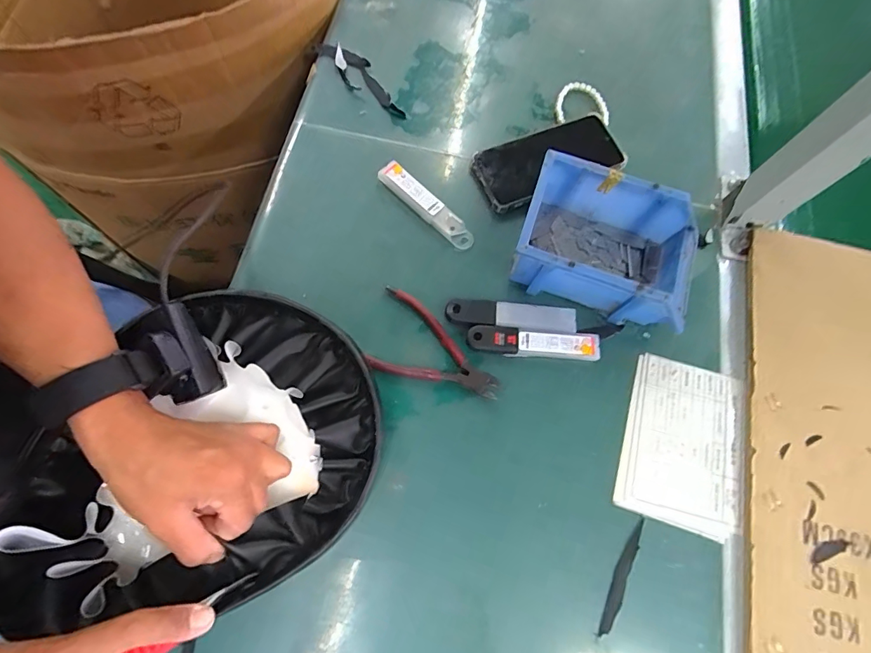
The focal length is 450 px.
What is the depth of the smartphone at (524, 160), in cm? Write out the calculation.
Opposite edges: (479, 188), (609, 133)
Actual size parallel to the image plane ≈ 15.7 cm
Apparent size = √((609 - 479)² + (188 - 133)²) = 141 px
Distance = focal length × actual size / apparent size = 450 × 15.7 / 141 = 50.1 cm
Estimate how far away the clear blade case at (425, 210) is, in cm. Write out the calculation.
Opposite edges: (382, 167), (471, 246)
Actual size parallel to the image plane ≈ 12.7 cm
Apparent size = √((471 - 382)² + (246 - 167)²) = 119 px
Distance = focal length × actual size / apparent size = 450 × 12.7 / 119 = 48.0 cm
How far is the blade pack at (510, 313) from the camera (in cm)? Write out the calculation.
Opposite edges: (444, 312), (576, 321)
Actual size parallel to the image plane ≈ 13.0 cm
Apparent size = √((576 - 444)² + (321 - 312)²) = 132 px
Distance = focal length × actual size / apparent size = 450 × 13.0 / 132 = 44.3 cm
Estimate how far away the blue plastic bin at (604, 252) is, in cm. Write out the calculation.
Opposite edges: (525, 218), (691, 271)
Actual size parallel to the image plane ≈ 16.9 cm
Apparent size = √((691 - 525)² + (271 - 218)²) = 174 px
Distance = focal length × actual size / apparent size = 450 × 16.9 / 174 = 43.7 cm
